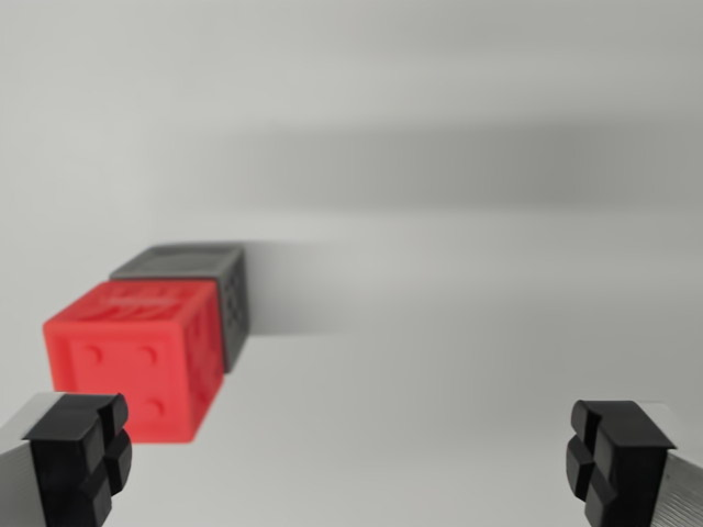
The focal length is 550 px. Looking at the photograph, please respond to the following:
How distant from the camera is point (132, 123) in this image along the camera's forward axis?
0.976ft

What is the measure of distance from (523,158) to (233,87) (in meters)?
0.157

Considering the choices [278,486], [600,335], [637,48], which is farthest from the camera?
[278,486]

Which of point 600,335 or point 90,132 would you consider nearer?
point 90,132

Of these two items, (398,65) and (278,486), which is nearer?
(398,65)

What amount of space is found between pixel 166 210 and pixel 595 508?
26.9 cm

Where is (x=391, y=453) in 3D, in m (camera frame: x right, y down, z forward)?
(0.019, 0.117, 0.346)

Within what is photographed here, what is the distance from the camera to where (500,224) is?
307 millimetres

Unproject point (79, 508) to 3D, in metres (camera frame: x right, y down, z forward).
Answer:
(-0.047, 0.040, 0.093)

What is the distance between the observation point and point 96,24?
28.5 cm

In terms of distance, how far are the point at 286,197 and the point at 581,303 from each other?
0.582ft

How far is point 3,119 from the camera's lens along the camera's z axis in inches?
11.74

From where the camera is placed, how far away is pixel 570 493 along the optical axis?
0.350 m

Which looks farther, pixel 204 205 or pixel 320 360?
pixel 320 360

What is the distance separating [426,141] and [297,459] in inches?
8.21

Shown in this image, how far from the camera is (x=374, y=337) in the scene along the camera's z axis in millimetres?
326

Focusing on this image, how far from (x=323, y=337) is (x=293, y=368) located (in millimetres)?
27

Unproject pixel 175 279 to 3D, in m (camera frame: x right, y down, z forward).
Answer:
(-0.089, 0.007, 0.268)

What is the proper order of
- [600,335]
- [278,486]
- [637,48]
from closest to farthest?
[637,48] < [600,335] < [278,486]

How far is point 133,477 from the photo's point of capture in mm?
354

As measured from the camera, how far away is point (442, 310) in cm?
32.1

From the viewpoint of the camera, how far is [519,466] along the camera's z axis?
346 millimetres

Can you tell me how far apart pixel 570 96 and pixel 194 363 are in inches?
8.92
